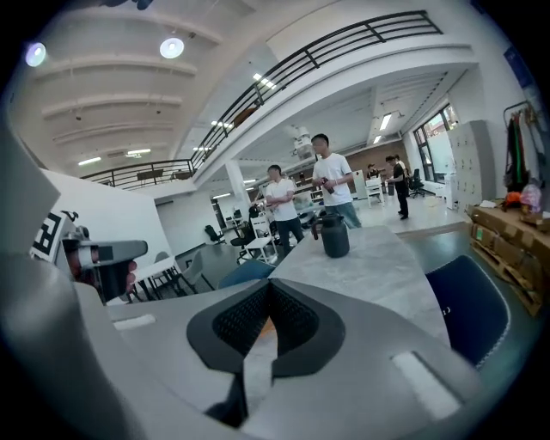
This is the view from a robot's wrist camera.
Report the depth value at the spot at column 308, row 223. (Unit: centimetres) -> 241.7 centimetres
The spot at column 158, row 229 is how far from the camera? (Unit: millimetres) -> 2372 millimetres
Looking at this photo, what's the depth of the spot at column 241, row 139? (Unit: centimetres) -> 254.1 centimetres
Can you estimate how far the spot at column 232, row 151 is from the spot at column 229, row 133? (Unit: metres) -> 0.784 metres
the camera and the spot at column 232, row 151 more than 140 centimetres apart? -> Yes
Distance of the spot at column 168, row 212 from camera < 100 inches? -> No
